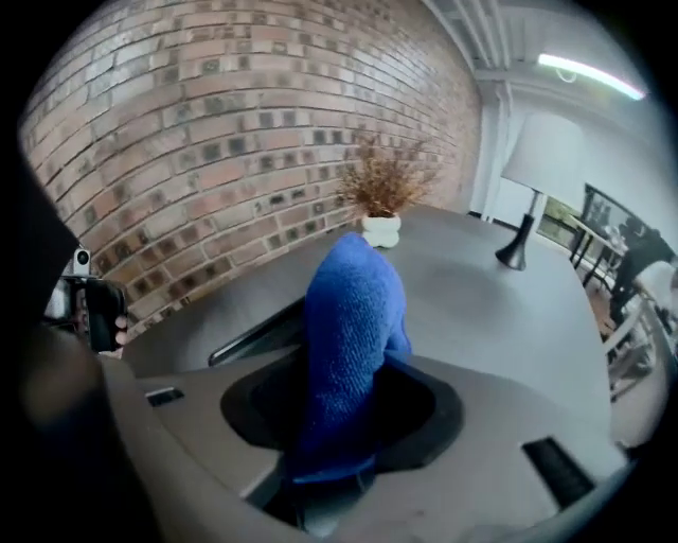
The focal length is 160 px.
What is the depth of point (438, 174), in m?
1.115
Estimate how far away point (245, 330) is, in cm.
24.5
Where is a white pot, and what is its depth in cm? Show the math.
Pixel: (379, 232)
Endpoints: (364, 232), (398, 231)
Size in the image = sqrt((398 - 364)**2 + (232 - 231)**2) = 34 px
True size ~ 8.5 cm
Distance = focal length * true size / size in the image = 160 * 8.5 / 34 = 40.0 cm
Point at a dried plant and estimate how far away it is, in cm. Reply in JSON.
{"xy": [387, 181], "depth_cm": 29.7}
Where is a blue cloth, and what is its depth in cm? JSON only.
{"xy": [354, 305], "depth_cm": 8.9}
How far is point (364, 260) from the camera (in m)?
0.106
